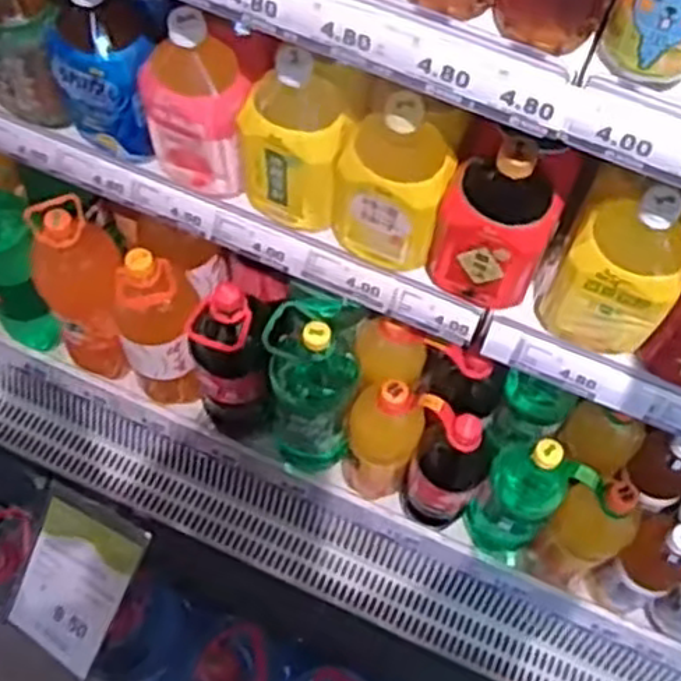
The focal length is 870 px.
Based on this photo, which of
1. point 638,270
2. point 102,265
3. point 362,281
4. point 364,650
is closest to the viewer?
point 638,270

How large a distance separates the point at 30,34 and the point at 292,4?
32.4 centimetres

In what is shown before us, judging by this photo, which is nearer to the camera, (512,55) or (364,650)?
(512,55)

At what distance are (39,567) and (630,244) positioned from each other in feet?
2.781

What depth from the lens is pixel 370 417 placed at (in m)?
1.016

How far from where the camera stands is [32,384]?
123.2 centimetres

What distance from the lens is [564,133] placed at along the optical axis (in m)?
0.568

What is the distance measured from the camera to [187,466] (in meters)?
1.214

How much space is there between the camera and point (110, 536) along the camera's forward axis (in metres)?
1.101

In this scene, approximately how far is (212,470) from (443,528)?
0.327m

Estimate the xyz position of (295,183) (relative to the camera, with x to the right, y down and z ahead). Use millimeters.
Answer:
(-41, -142, 790)

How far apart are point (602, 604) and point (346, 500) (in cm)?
35.0

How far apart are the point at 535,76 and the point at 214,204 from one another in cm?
41.5

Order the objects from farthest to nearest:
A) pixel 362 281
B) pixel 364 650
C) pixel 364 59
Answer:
1. pixel 364 650
2. pixel 362 281
3. pixel 364 59

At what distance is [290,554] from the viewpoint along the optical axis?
1230 millimetres

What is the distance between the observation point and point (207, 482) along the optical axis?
1.219 m

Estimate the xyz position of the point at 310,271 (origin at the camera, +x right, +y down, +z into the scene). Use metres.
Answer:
(-0.030, -0.068, 0.865)

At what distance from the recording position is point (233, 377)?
40.06 inches

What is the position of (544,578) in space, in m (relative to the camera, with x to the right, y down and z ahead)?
(0.254, 0.296, 1.077)

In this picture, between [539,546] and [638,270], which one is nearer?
[638,270]

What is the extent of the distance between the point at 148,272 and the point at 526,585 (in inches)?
23.61

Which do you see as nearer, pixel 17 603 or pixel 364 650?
pixel 17 603

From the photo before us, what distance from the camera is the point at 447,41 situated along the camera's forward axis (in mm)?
561
